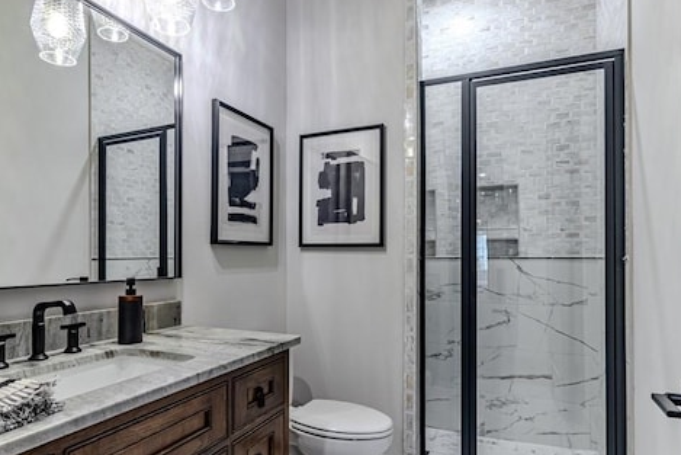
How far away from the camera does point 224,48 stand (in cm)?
222

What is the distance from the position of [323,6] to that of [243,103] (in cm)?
80

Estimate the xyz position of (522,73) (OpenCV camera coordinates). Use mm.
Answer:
(853, -727, 2433)

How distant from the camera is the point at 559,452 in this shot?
2.38 m

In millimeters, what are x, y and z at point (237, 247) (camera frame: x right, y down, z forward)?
(-490, 97, 2280)

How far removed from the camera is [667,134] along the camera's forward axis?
166 centimetres

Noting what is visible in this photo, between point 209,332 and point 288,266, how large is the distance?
1.02 m

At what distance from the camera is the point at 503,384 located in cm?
247

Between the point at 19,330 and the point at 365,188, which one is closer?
the point at 19,330

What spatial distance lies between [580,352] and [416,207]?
1.01 metres

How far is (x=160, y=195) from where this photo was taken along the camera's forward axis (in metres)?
1.79

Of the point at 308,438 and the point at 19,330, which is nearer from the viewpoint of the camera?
the point at 19,330

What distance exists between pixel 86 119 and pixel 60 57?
7.5 inches

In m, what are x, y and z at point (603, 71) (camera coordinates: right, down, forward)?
(1.15, -0.68, 2.29)

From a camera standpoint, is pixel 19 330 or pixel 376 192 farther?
pixel 376 192

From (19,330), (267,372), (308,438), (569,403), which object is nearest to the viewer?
(19,330)

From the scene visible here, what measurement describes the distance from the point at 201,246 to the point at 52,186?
73cm

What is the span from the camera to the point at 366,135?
2.57 m

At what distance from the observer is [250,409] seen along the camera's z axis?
1362 millimetres

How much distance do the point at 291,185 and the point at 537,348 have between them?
1506 mm

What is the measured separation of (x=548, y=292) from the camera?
95.5 inches

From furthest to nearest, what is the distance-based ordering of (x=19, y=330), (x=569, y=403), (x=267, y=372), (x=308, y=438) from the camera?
(x=569, y=403) → (x=308, y=438) → (x=267, y=372) → (x=19, y=330)

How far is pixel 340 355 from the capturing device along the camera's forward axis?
2.59 meters
